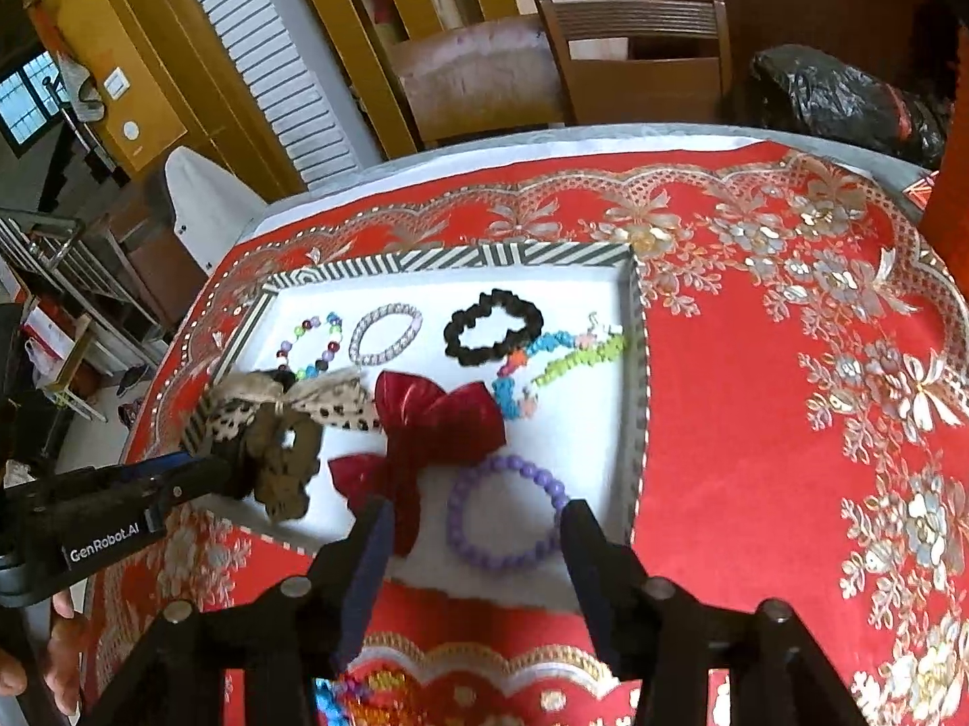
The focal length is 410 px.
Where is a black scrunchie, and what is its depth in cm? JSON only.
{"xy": [515, 306], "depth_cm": 28.2}
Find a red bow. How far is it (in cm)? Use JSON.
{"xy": [429, 425], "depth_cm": 23.8}
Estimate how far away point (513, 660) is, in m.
0.18
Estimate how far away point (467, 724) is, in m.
0.17
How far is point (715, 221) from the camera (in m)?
0.29
